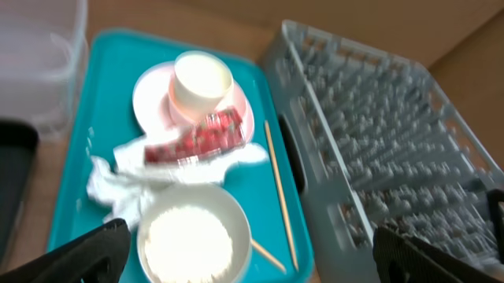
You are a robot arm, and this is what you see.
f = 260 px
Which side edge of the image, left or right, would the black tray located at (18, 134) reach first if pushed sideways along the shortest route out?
Left

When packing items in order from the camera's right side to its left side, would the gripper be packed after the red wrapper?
No

